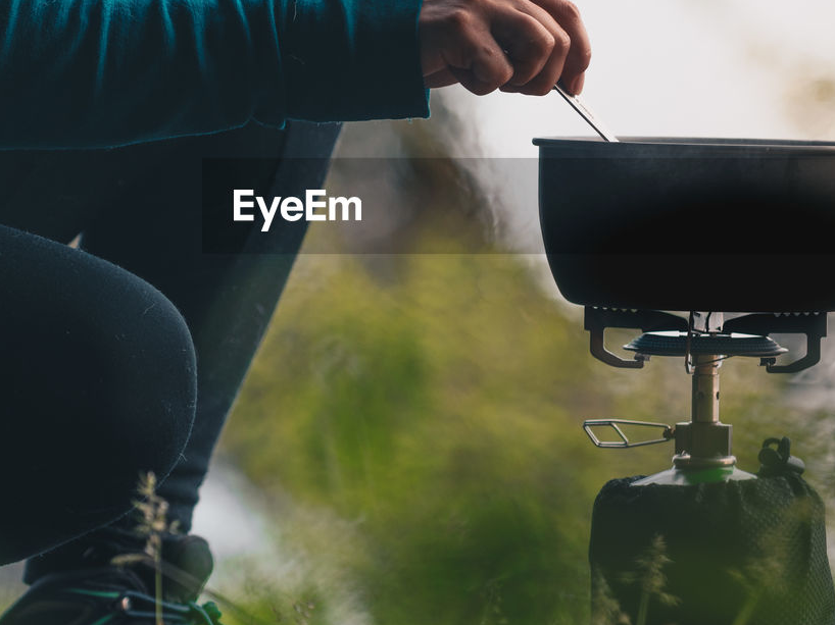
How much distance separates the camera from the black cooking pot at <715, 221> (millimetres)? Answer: About 852 mm from the camera.
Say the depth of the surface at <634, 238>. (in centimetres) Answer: Depth: 86.5 cm.
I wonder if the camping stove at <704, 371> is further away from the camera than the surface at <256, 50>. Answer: Yes
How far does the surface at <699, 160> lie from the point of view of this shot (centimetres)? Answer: I'd estimate 84.7 cm.
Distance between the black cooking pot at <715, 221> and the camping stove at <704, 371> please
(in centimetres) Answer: About 10.9 cm apart.
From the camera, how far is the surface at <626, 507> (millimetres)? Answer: Depth: 902 mm.
